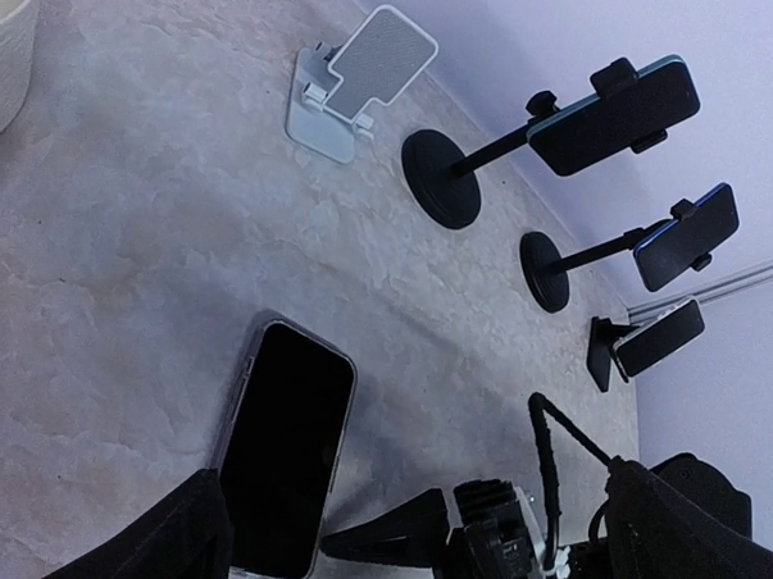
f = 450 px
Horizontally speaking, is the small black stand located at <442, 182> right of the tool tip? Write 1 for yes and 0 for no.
1

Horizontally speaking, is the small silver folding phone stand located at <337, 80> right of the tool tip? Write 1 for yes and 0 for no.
0

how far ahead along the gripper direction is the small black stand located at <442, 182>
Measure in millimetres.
approx. 378 millimetres

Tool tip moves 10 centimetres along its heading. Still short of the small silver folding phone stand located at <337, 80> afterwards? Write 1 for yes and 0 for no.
1

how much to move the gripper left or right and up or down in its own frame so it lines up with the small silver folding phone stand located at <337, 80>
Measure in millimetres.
56 millimetres to the left and 78 millimetres up

